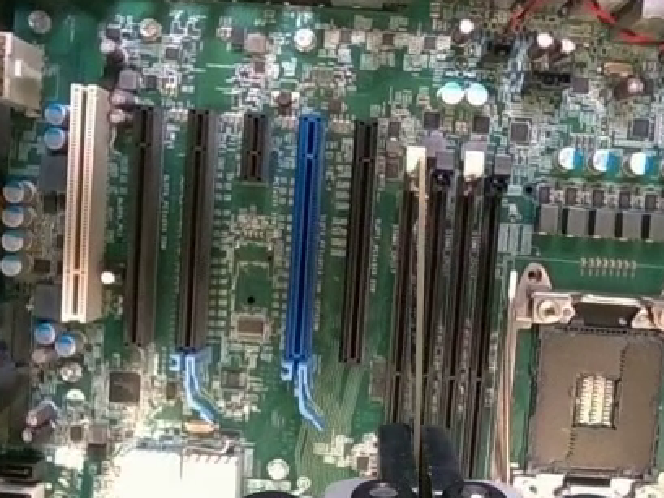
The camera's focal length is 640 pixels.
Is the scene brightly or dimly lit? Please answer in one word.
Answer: Brightly
I want to know how far the spot at <395, 266> is from the spot at <155, 234>. Use centimeters. Tell me briefly.
Answer: approx 9.0 cm
Please tell me the depth of the big green board seen at <607, 78> as seen from the camera. Use centimeters. Tell me briefly.
Answer: It's roughly 23.5 cm from the lens.
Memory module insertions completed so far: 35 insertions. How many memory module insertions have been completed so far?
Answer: So far, 35 insertions have been completed.
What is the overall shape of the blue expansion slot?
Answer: Long, narrow rectangle
depth of the blue socket seen at <307, 240>
Use centimeters. Tell me briefly.
Answer: It's about 23.2 cm away.
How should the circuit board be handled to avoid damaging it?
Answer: Gently, by its edges
